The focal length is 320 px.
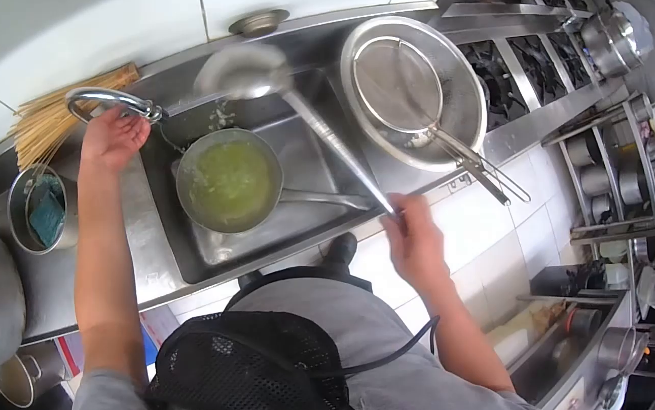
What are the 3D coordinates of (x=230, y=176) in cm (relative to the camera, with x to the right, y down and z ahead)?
(-26.2, -7.5, 82.3)

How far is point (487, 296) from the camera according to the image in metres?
1.615

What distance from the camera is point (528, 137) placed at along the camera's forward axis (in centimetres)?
90.1

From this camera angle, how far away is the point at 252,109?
0.857 m

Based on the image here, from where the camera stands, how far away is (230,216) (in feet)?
2.738

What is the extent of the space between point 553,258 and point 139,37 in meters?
2.484

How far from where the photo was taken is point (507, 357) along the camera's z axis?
3.885ft

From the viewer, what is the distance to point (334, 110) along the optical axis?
733 millimetres

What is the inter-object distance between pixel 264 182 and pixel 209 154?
16.8cm

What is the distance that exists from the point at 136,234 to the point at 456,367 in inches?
24.45

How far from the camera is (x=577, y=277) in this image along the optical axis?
131.5 centimetres

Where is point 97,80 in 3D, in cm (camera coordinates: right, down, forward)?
(-37.6, -19.9, 38.4)

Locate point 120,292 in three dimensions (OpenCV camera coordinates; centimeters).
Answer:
(-25.2, 11.4, 31.6)

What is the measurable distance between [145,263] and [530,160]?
2176mm

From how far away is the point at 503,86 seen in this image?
0.913m

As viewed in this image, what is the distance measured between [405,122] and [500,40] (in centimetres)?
72.9

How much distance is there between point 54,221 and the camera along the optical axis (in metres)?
0.410
